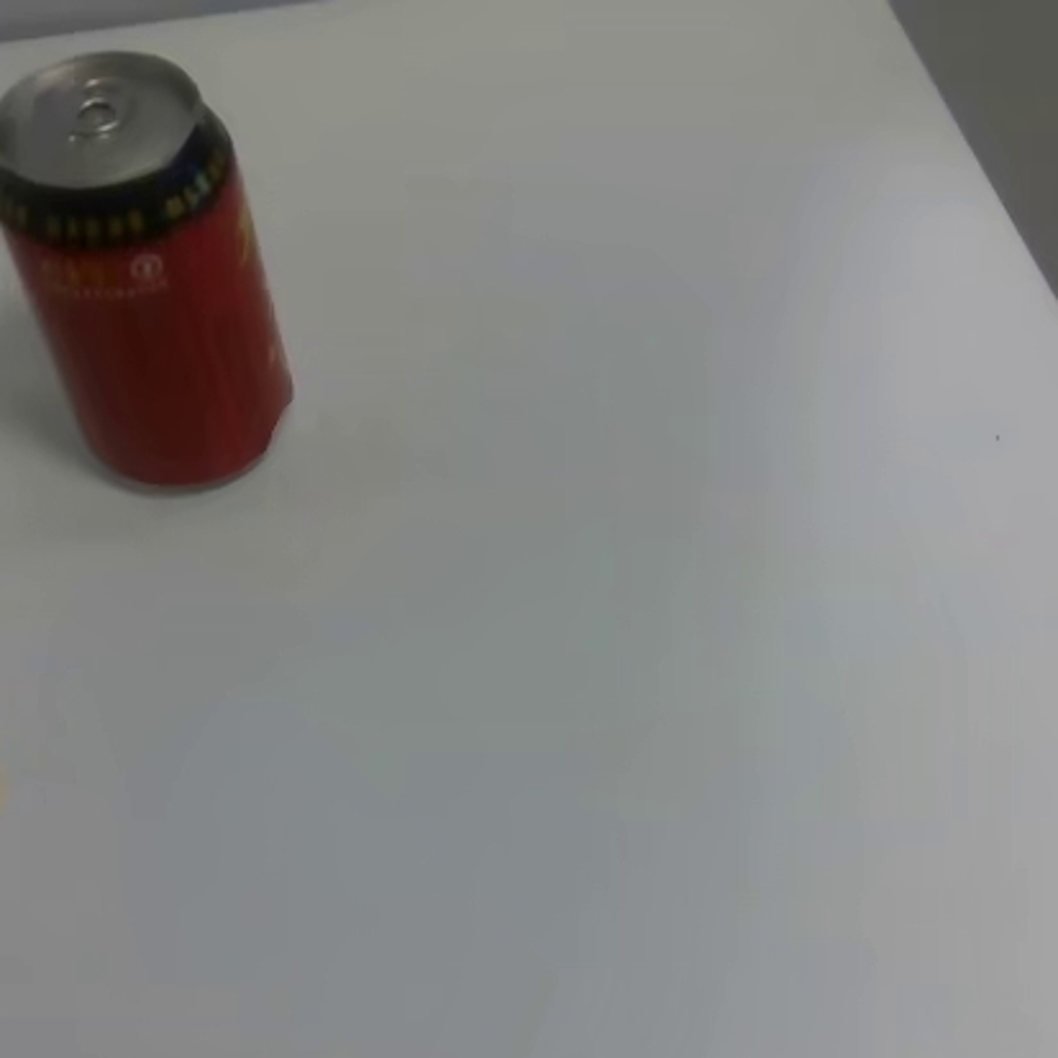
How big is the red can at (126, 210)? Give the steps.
True size ≈ 12.4 cm
Opposite edges: (68, 63), (230, 475)
Size in pixels = sqrt((230 - 68)^2 + (475 - 63)^2) = 443 px
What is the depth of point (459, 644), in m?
0.450
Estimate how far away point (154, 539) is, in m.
0.472
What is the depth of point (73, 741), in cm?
42.9
